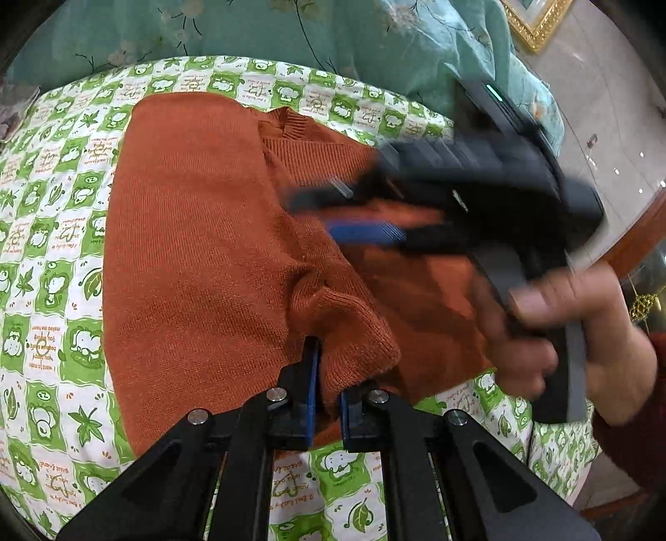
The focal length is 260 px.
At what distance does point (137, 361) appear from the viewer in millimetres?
90

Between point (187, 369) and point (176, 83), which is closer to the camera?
point (187, 369)

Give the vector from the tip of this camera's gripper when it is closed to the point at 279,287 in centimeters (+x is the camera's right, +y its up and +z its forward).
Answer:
(-2.5, 3.1, 0.1)

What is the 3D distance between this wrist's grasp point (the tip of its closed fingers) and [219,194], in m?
0.10

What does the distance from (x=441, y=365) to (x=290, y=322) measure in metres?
0.12

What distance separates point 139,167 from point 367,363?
0.579 ft

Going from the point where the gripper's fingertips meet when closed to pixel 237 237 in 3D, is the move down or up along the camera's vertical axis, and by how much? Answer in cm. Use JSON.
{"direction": "up", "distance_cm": 5.7}

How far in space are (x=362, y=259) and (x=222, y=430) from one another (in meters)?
0.15

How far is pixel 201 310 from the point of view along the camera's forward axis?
10.9cm

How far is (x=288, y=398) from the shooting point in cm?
7.3

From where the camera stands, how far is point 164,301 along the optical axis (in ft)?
0.34

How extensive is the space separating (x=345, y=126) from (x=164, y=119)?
23.8 cm

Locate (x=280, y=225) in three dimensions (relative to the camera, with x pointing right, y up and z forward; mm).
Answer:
(-28, 33, 151)

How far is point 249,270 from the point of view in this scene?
0.13 meters

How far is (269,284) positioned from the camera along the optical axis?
12.9 centimetres

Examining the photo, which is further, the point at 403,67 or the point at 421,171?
the point at 403,67

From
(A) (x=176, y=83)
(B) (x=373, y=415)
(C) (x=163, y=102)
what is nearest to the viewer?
(B) (x=373, y=415)

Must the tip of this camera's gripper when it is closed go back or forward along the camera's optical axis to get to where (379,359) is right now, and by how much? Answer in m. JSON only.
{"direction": "back", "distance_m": 0.043}

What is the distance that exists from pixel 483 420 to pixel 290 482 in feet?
0.57

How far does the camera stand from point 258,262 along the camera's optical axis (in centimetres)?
13.0

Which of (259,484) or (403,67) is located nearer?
(259,484)

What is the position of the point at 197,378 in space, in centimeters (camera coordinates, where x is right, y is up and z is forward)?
(-5.9, -4.5, 9.9)

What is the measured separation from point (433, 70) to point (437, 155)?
37.2 cm

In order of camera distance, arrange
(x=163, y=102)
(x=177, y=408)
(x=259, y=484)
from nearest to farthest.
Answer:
(x=259, y=484)
(x=177, y=408)
(x=163, y=102)

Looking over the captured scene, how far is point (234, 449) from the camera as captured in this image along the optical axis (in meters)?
0.05

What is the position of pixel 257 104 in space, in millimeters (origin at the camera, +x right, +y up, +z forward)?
(-81, 204, 240)

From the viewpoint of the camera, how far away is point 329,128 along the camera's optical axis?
0.819 ft
